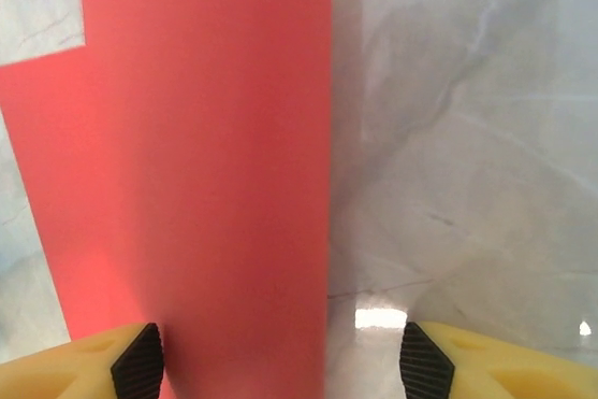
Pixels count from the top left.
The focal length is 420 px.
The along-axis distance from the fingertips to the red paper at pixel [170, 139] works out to 0.8 centimeters.
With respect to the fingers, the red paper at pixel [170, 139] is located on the left.
